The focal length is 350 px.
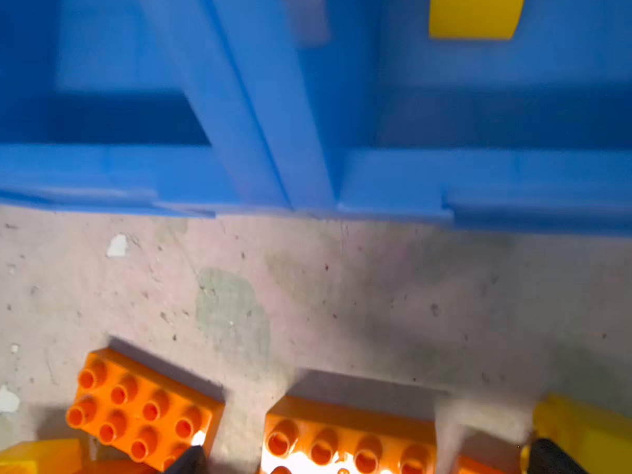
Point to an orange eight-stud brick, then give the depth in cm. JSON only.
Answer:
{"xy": [346, 452], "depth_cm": 12.6}

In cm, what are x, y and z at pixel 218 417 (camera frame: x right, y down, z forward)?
(-4.2, 7.4, 15.8)

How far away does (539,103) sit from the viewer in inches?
4.96

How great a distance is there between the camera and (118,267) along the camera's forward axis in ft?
0.595

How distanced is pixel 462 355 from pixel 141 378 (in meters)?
0.138

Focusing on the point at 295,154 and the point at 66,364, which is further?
the point at 66,364

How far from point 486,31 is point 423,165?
0.076 metres

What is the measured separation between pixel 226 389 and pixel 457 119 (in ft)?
0.478

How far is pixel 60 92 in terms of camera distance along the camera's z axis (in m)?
0.184

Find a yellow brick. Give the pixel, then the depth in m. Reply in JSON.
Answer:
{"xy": [631, 467], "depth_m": 0.090}

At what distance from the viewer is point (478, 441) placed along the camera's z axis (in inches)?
5.09

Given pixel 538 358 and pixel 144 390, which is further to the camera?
pixel 144 390

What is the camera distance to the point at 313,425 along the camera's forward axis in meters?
0.131

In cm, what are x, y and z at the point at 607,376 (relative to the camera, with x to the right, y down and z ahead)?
(10.9, 4.9, 11.7)

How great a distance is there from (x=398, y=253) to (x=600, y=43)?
10.4 cm

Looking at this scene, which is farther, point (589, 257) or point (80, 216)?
point (80, 216)

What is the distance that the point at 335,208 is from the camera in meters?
0.093

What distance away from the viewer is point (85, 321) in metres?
0.185

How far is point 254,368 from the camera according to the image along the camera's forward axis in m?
0.158
